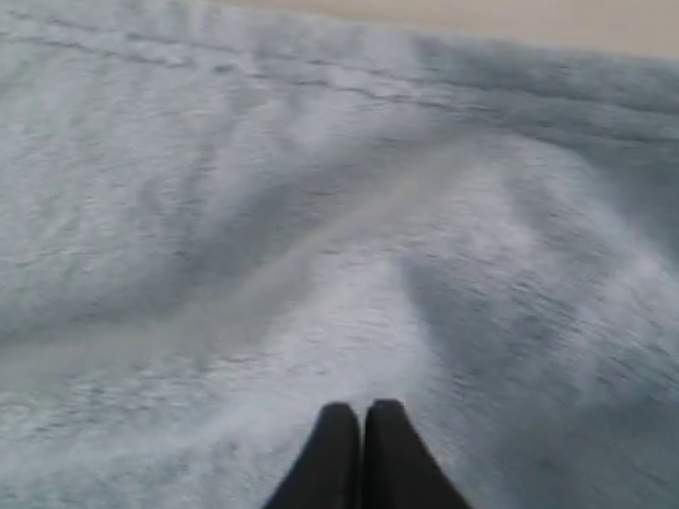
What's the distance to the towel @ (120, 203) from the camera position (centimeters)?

21.3 centimeters

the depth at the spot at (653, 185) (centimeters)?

21.3 centimeters

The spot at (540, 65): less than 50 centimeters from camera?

yes

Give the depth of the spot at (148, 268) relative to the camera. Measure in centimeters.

21.0 centimeters

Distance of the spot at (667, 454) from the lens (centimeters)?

19.3 centimeters

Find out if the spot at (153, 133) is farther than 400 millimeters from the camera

no

